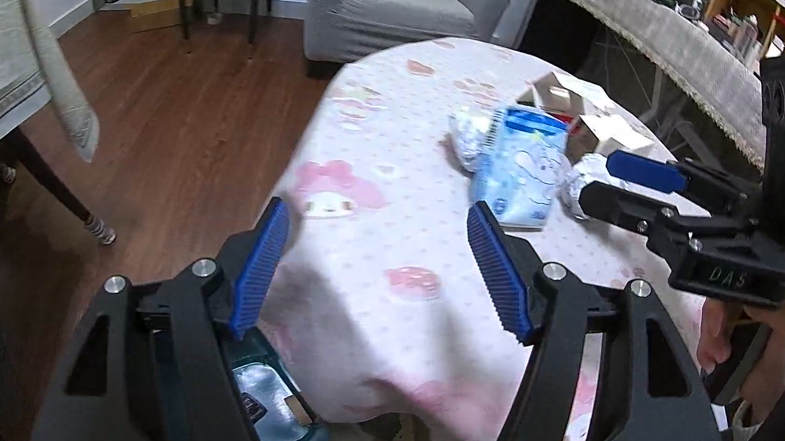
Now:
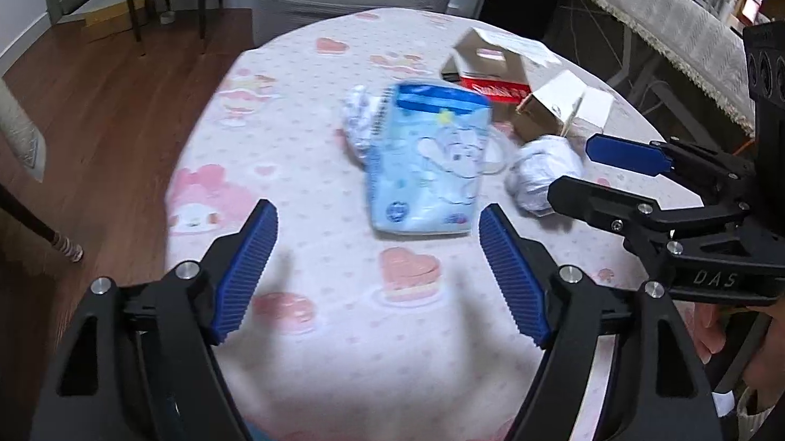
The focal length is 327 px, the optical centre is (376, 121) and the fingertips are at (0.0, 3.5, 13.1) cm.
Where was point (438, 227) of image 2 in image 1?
[526, 221]
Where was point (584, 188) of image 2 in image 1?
[613, 193]
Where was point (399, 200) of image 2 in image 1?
[502, 197]
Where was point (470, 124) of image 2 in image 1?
[554, 143]
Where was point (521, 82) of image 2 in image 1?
[579, 116]
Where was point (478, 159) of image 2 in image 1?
[556, 170]
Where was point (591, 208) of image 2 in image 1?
[620, 210]
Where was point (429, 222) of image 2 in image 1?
[520, 217]
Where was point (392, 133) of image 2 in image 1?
[500, 146]
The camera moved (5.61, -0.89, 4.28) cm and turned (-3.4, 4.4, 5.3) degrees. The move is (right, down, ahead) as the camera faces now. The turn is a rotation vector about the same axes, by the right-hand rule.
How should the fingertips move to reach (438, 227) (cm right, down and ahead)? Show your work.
In image 1: (526, 221)
Lens distortion: too large to triangulate
Depth by eye: about 15.8 cm
Right of the camera: about 3.1 cm
Down from the camera: about 5.4 cm
From the fingertips = (right, down, depth) - fingertips = (3.1, 5.4, 15.8) - (0.0, 3.5, 13.1) = (3.1, 1.9, 2.7) cm
Between the fingers? no
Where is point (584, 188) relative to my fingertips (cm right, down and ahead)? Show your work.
In image 1: (613, 193)
Lens distortion: too large to triangulate
Depth by eye: about 11.9 cm
Right of the camera: about 9.1 cm
Down from the camera: about 3.0 cm
From the fingertips = (right, down, depth) - fingertips = (9.1, 3.0, 11.9) - (0.0, 3.5, 13.1) = (9.1, -0.5, -1.2) cm
Between the fingers? no
